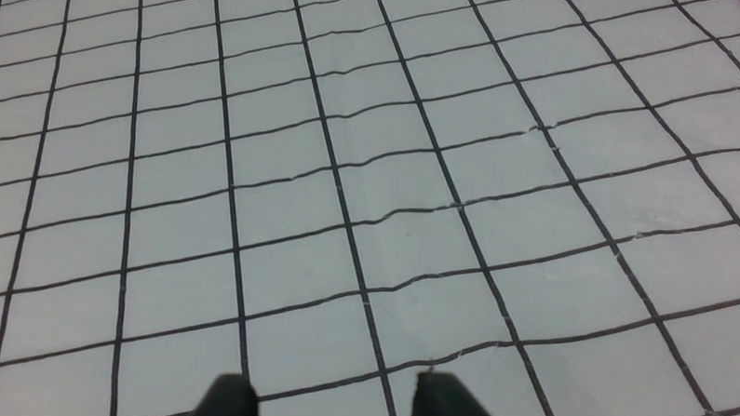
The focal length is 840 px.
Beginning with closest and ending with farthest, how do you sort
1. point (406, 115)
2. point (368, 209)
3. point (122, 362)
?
1. point (122, 362)
2. point (368, 209)
3. point (406, 115)

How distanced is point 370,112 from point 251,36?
109mm

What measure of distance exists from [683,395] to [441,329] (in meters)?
0.081

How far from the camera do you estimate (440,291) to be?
31.8cm

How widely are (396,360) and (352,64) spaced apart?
199 millimetres

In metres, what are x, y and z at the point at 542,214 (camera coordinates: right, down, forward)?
(0.069, 0.003, 0.343)

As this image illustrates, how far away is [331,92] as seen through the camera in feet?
1.403

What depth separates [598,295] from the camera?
0.309 meters

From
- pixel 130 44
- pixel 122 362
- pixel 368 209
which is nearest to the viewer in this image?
pixel 122 362

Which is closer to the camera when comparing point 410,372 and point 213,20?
point 410,372

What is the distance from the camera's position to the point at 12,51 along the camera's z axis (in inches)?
19.59

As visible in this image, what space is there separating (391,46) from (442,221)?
144 mm

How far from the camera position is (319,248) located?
343mm

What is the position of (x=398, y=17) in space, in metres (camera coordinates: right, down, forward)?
(0.016, -0.107, 0.476)

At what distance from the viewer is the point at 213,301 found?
1.066 ft

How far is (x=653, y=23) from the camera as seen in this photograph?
1.446ft

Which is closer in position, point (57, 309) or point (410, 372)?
point (410, 372)

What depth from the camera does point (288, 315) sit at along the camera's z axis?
0.316 metres

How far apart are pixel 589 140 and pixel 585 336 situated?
0.111 m

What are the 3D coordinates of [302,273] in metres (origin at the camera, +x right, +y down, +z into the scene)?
(-0.027, 0.026, 0.332)

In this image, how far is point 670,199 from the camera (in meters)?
0.342

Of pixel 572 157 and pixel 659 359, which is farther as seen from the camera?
pixel 572 157

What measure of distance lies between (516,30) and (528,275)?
7.04 inches
